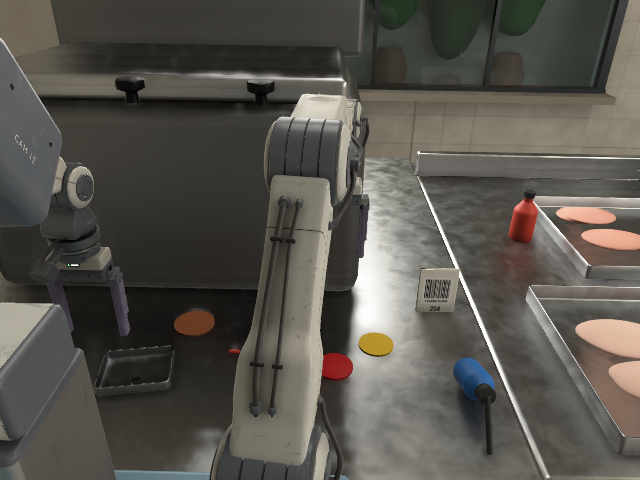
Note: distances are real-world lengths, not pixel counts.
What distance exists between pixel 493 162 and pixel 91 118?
152.0cm

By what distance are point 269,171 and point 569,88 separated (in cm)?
368.2

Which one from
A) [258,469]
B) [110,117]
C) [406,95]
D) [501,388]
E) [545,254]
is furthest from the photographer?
[406,95]

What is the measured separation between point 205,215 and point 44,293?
47.2 cm

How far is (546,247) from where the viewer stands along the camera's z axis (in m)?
1.567

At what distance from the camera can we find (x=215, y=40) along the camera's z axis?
1.564 metres

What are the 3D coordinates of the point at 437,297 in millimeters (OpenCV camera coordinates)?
(277, 135, 1209)

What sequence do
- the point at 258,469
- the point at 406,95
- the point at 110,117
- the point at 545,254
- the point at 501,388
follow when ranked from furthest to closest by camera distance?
1. the point at 406,95
2. the point at 545,254
3. the point at 110,117
4. the point at 501,388
5. the point at 258,469

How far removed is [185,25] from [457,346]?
3.951 ft

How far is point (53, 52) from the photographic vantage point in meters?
1.328

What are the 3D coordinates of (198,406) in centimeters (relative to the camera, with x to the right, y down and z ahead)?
(-22.6, 31.0, 95.6)

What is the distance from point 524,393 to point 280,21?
1209 millimetres

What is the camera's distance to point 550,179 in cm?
207.7

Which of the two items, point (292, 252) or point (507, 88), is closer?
point (292, 252)

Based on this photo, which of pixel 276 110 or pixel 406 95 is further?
pixel 406 95

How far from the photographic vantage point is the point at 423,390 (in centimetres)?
100.1

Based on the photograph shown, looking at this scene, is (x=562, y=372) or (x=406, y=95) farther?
(x=406, y=95)

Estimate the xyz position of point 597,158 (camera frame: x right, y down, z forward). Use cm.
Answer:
(109.9, -32.3, 203.2)

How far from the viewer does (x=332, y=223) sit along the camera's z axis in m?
0.546

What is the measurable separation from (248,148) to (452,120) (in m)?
2.972

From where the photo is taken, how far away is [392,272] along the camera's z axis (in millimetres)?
1387

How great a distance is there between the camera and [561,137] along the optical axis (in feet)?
12.510

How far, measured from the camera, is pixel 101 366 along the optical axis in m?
1.017
